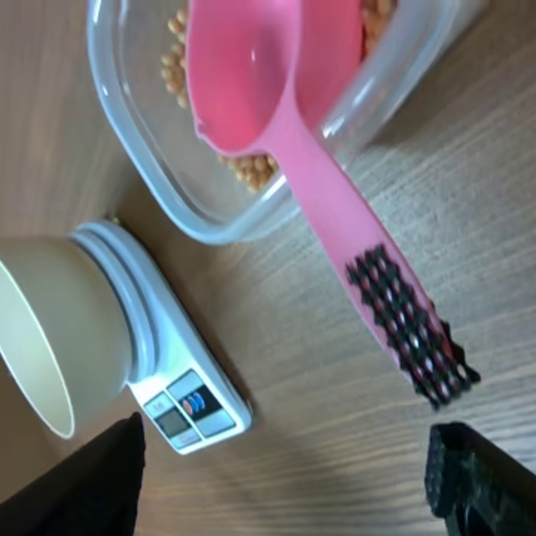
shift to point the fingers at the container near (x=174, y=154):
Left 54 millimetres; up 28 millimetres
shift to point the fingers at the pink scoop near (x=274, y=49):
Left 8 millimetres; up 70 millimetres
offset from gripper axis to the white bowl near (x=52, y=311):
Left 160 millimetres; down 86 millimetres
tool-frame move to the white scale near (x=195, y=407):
Left 82 millimetres; down 196 millimetres; forward 238 millimetres
